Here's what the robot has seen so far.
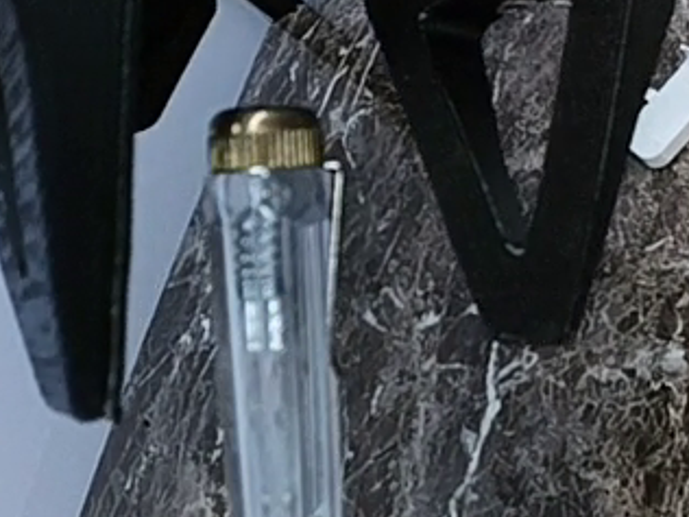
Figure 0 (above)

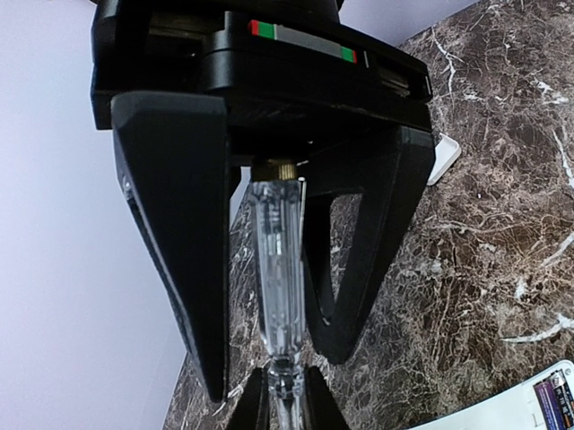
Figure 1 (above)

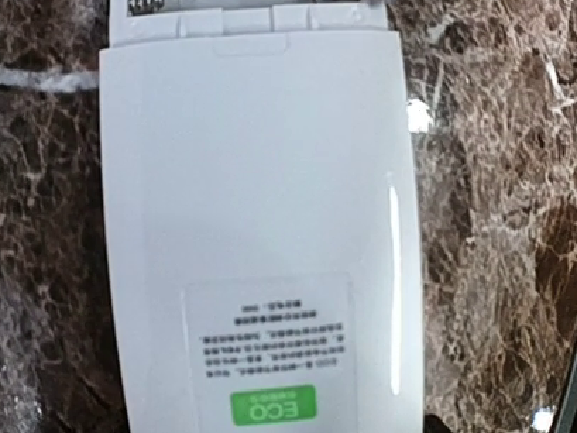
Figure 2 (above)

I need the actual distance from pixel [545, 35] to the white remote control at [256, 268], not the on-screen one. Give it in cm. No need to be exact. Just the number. 11
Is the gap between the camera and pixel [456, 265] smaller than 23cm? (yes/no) yes
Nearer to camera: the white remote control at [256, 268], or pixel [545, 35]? white remote control at [256, 268]
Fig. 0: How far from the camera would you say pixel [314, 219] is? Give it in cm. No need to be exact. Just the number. 8
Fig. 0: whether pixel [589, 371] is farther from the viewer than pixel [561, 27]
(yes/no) no
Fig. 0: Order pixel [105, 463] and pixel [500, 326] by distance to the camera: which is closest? pixel [500, 326]
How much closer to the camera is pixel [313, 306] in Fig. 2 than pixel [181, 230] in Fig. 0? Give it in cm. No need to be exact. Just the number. 60
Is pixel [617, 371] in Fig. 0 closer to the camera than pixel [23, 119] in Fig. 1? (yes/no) yes
